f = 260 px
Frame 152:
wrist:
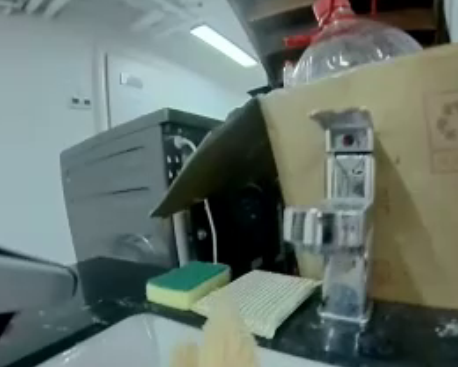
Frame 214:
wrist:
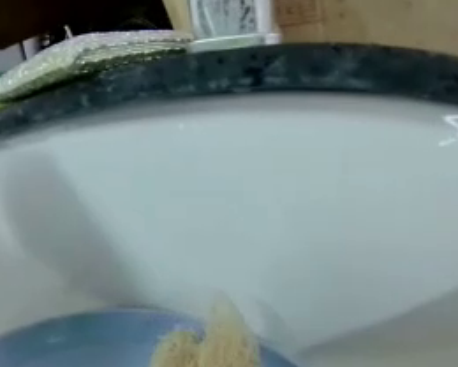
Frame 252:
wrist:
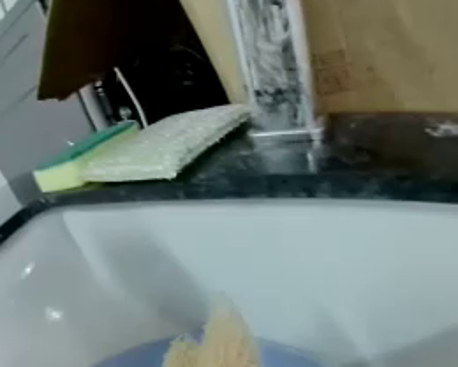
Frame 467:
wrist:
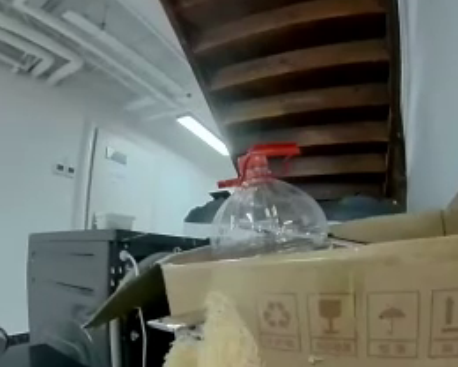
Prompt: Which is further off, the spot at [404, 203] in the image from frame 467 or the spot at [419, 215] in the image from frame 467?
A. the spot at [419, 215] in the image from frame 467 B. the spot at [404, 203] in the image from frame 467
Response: B

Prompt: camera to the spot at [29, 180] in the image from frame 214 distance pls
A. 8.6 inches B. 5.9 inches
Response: B

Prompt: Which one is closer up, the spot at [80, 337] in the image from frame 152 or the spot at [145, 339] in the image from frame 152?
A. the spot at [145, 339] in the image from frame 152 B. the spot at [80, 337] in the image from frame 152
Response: B

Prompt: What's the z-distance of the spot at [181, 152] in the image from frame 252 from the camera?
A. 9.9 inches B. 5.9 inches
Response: B

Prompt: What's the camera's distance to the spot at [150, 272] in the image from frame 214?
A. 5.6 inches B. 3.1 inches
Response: A

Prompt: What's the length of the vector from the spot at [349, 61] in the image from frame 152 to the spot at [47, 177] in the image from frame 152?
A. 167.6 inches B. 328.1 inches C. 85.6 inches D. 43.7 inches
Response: C

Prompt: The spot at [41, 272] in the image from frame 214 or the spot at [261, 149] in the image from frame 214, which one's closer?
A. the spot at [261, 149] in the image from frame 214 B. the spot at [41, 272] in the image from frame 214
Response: A

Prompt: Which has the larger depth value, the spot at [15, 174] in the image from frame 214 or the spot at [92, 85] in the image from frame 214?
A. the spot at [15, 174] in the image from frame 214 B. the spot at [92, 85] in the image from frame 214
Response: A

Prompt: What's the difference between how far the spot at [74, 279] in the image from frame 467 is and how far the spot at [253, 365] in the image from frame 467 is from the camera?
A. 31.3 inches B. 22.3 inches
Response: B

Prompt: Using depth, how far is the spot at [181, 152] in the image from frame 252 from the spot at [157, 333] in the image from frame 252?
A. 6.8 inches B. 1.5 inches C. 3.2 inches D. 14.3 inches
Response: A

